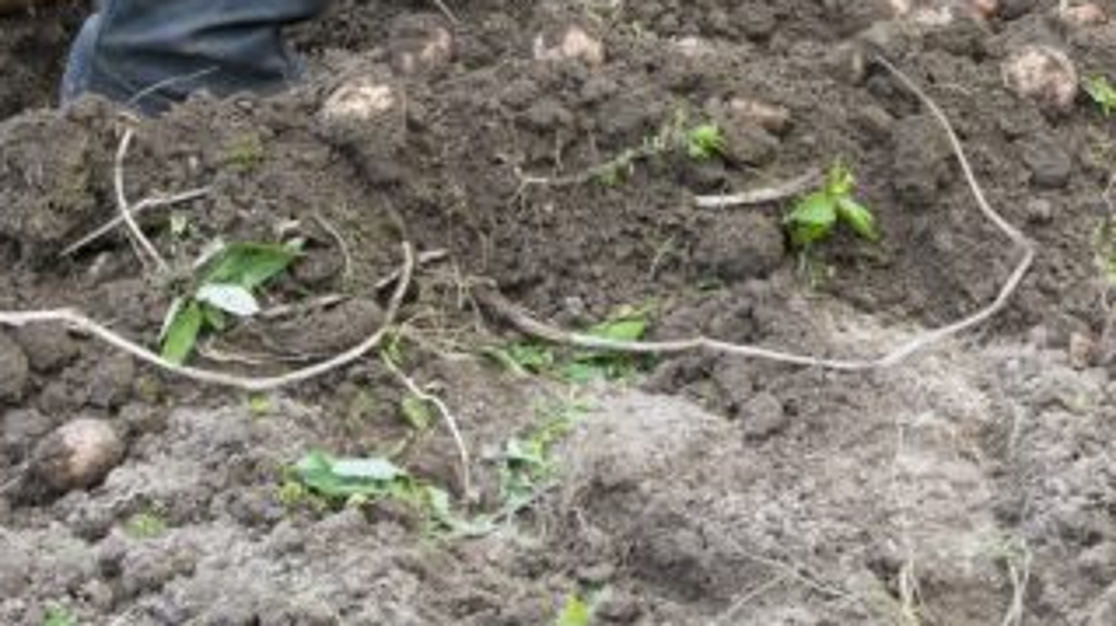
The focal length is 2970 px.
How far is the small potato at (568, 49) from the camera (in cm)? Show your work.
Endpoints: (532, 46), (604, 46)
Real size: about 9.3 cm
Apparent size = 604 - 532 = 72 px
Depth = focal length * real size / apparent size = 2970 * 9.3 / 72 = 383.6 cm
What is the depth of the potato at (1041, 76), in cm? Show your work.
Endpoints: (1004, 80), (1079, 80)
Real size: about 9.6 cm
Apparent size = 1079 - 1004 = 75 px
Depth = focal length * real size / apparent size = 2970 * 9.6 / 75 = 380.2 cm
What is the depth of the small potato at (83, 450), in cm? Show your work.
Endpoints: (32, 454), (124, 454)
Real size: about 9.6 cm
Apparent size = 124 - 32 = 92 px
Depth = focal length * real size / apparent size = 2970 * 9.6 / 92 = 309.9 cm
